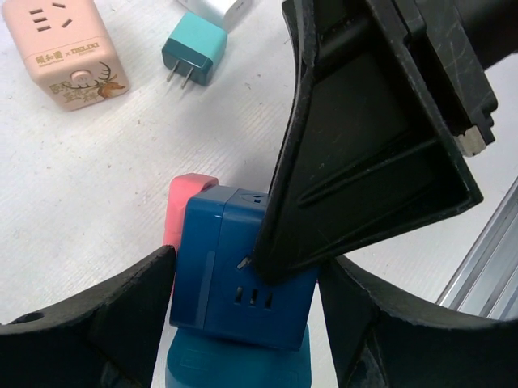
Keeping the teal plug at (193,50) where it is, which way must the pink adapter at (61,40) be moved to reach it, right or left?
A) right
B) left
A
keeping the gripper still, which horizontal direction in the frame should the white plug at (223,14) go to line up with it?
A) left
B) right
B
The pink adapter: which way does the blue cube socket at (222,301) have to move to get there, right or left?
A) left
B) right
A
From the camera's point of view, does the blue cube socket need to move closer or farther to get to the pink adapter?
A) farther
B) closer
A
can you tell me if the blue cube socket is down or up from the teal plug at (193,50) in the picture?
A) up
B) down
B
Suppose the blue cube socket doesn't move. Would the white plug at (223,14) have to travel farther from the camera or closer to the camera to reach it?
A) farther
B) closer
B
Is the blue cube socket positioned nearer to the camera than the teal plug at (193,50), or farther away from it? Select closer or farther.
A) closer
B) farther
A
Direction in the image for moving the blue cube socket to the pink adapter? Select up or down.
A) up
B) down
A
